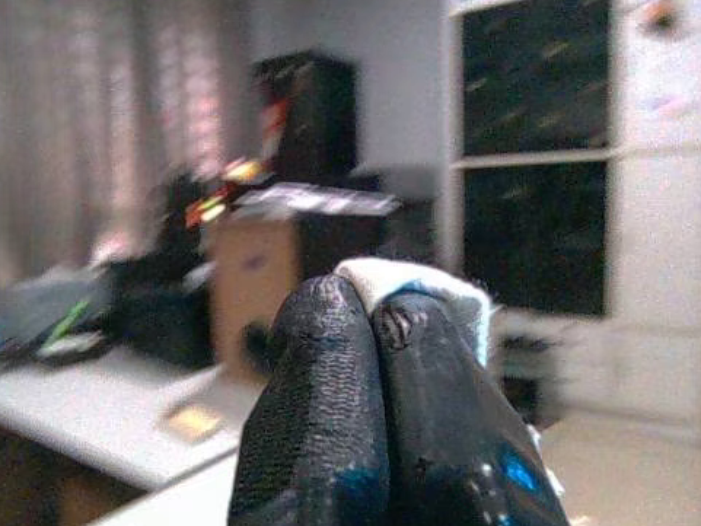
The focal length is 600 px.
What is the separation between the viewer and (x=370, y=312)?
8.8cm

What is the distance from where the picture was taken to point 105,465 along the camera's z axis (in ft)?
2.703

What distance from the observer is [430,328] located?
79 millimetres

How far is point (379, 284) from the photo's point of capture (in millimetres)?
93

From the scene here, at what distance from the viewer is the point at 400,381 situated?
0.234 ft

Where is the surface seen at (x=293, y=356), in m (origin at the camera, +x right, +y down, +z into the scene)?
(-0.007, 0.011, 0.073)

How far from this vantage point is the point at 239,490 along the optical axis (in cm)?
6.2

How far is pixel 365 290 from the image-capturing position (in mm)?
92

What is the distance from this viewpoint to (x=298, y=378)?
69 mm

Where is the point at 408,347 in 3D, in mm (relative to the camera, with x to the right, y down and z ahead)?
(7, 11, 76)

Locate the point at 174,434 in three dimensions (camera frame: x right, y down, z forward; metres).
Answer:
(-0.261, 0.255, 0.868)

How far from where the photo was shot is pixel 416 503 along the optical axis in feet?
0.203
